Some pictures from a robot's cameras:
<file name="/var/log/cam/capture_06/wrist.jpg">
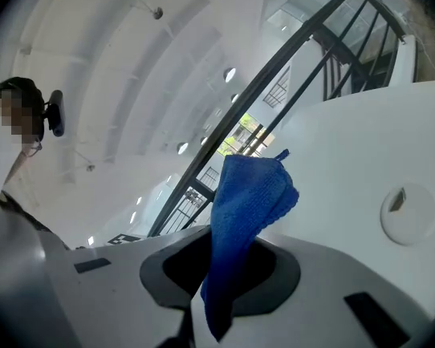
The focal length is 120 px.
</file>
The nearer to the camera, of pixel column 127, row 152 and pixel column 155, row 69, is pixel column 155, row 69.
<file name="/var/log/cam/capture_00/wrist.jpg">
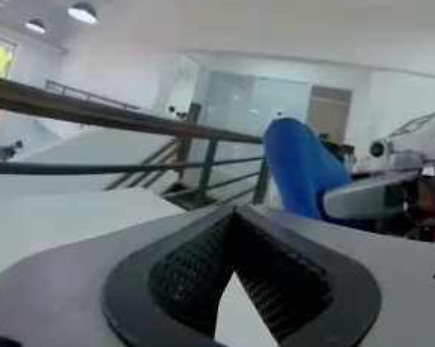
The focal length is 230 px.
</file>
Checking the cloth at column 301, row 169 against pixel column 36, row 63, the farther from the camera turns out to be pixel column 36, row 63.
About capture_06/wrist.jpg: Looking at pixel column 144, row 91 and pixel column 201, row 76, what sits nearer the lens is pixel column 144, row 91.
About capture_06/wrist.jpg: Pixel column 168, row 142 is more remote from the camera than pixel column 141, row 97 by 2.69 m.
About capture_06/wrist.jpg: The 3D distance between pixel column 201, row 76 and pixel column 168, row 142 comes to 3.31 m.
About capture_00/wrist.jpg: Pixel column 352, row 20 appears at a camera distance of 2.29 m.
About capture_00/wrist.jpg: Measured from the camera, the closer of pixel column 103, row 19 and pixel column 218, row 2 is pixel column 218, row 2.
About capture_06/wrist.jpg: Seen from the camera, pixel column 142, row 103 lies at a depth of 3.11 m.
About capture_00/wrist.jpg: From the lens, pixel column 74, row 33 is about 5.32 m away.
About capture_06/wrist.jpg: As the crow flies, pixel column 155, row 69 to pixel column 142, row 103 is 1.11 m.
